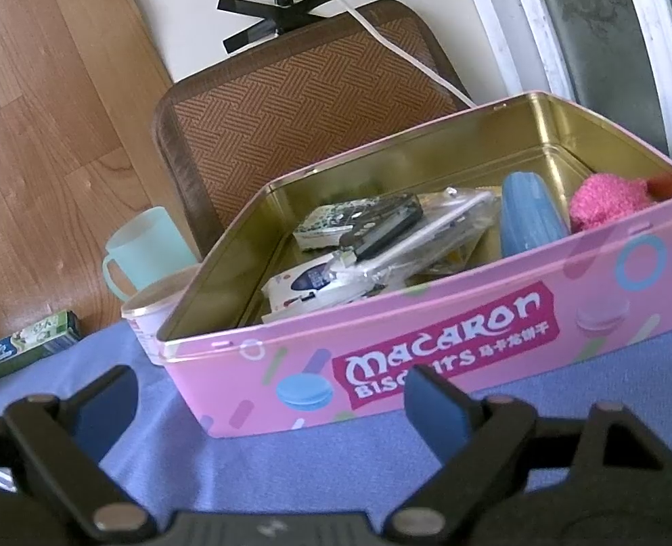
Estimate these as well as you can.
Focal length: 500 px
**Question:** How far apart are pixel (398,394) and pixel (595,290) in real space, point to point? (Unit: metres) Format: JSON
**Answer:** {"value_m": 0.109}

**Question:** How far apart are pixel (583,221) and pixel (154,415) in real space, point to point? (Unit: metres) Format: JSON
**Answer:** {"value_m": 0.293}

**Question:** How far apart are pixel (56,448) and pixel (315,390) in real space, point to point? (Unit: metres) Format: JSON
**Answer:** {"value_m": 0.190}

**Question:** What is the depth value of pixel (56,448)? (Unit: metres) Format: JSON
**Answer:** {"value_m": 0.068}

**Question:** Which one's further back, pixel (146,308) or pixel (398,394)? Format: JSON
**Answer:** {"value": "pixel (146,308)"}

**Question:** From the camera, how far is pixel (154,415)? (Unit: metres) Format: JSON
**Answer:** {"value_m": 0.317}

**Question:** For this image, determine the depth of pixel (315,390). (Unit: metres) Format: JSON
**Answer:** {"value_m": 0.252}

